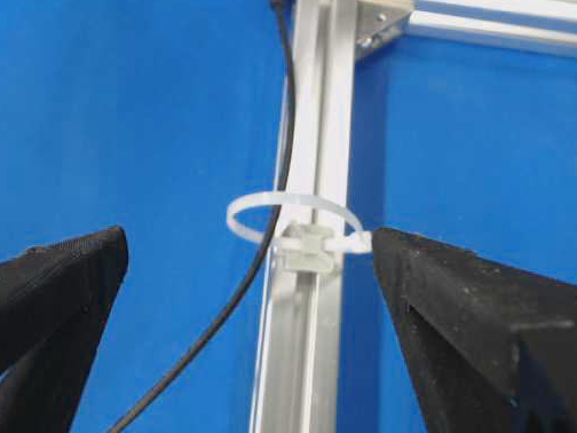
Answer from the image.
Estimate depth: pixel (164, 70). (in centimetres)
35.9
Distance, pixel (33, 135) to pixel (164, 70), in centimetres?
7.0
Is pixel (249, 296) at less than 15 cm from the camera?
no
